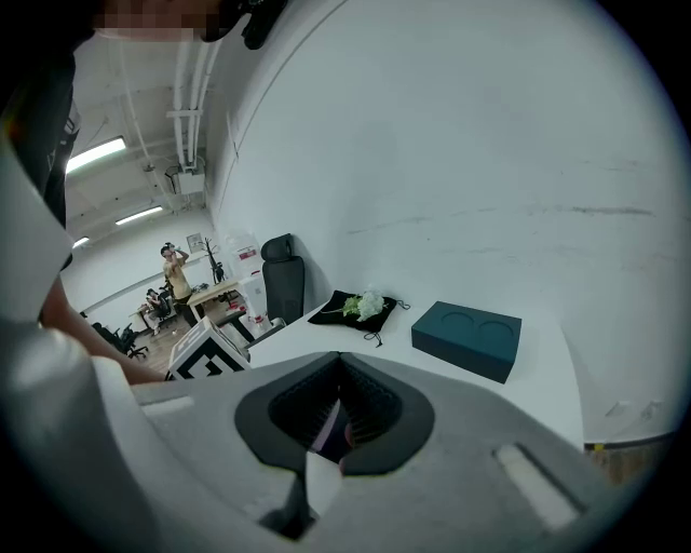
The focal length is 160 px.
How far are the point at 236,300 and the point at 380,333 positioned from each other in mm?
3774

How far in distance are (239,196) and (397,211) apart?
1.829 m

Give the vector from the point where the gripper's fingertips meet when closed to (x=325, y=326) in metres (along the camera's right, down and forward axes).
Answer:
(-0.065, 0.147, 0.502)

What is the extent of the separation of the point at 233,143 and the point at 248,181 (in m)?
0.624

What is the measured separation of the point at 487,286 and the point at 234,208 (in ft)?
8.092

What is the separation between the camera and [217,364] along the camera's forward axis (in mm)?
128

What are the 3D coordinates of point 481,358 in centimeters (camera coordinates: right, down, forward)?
(27.2, 16.7, 25.0)

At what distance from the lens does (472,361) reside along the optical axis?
10.53 inches

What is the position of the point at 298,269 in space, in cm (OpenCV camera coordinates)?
(-26.3, -2.9, 92.0)

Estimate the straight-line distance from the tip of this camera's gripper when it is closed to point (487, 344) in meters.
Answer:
0.349

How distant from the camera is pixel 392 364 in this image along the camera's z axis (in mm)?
86

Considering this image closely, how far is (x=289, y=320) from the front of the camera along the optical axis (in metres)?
1.018

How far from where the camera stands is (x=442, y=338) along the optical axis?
32.0 centimetres

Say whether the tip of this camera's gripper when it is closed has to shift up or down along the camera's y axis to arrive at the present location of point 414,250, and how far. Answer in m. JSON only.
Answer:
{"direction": "up", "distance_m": 0.134}

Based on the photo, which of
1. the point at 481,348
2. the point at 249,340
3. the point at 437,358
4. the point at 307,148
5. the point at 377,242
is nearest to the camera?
the point at 481,348

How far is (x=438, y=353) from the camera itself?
0.338 m

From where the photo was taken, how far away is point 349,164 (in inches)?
21.99

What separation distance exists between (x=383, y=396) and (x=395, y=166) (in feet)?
1.880

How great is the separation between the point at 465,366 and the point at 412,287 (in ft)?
1.060

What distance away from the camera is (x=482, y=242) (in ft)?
1.198

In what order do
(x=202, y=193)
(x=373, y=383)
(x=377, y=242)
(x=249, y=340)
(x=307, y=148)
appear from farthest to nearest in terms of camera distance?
1. (x=202, y=193)
2. (x=249, y=340)
3. (x=307, y=148)
4. (x=377, y=242)
5. (x=373, y=383)

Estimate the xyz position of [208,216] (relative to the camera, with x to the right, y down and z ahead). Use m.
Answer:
(-4.252, -1.820, 4.132)

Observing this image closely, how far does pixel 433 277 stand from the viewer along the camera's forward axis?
49.9cm

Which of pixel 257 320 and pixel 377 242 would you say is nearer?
pixel 377 242

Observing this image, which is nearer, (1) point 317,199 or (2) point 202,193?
(1) point 317,199

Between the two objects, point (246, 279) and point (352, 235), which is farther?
point (246, 279)

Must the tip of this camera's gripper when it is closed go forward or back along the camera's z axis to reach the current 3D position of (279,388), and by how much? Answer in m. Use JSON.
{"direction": "back", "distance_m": 0.044}
